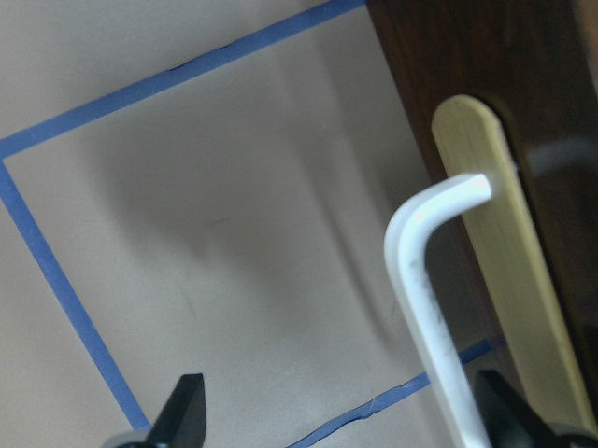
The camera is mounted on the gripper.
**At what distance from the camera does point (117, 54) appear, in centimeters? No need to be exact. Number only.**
24

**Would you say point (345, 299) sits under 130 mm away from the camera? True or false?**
False.

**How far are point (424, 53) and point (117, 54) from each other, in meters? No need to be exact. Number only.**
0.18

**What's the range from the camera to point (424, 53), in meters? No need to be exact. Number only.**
0.14

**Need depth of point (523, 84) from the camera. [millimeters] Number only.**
108

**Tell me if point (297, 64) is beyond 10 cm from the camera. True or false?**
True.

